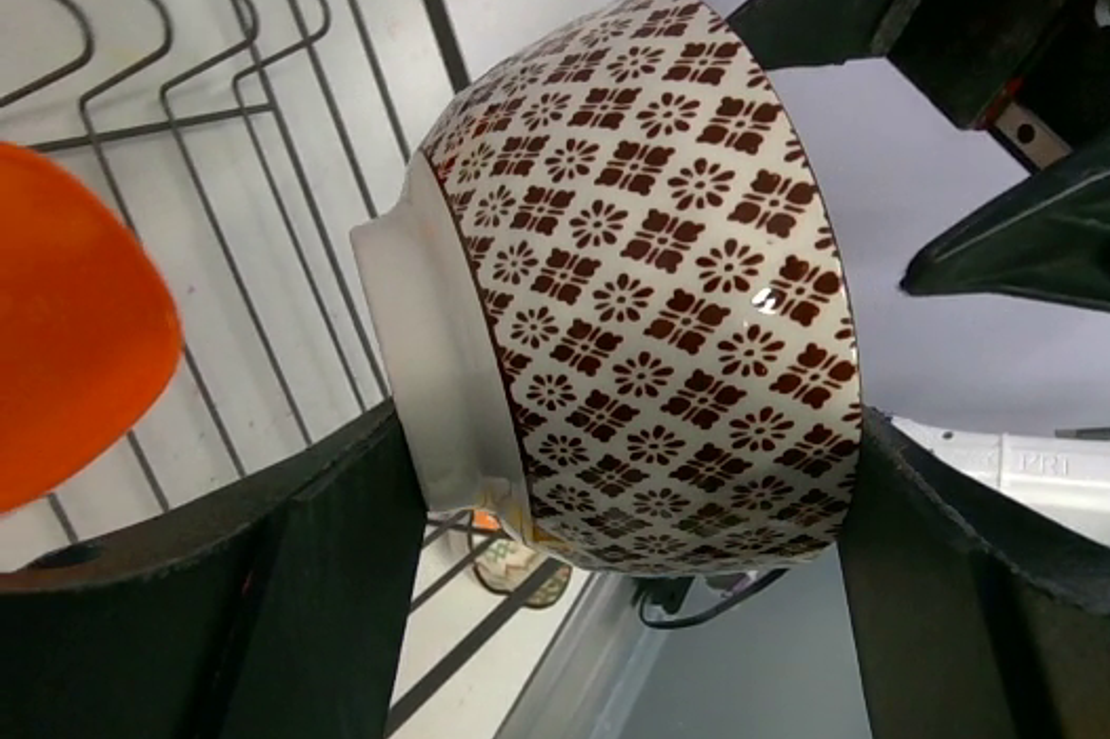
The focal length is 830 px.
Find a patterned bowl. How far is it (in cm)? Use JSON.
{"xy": [653, 268], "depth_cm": 10.8}
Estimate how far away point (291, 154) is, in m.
0.379
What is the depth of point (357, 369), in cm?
39.7
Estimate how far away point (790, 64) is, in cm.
24.0
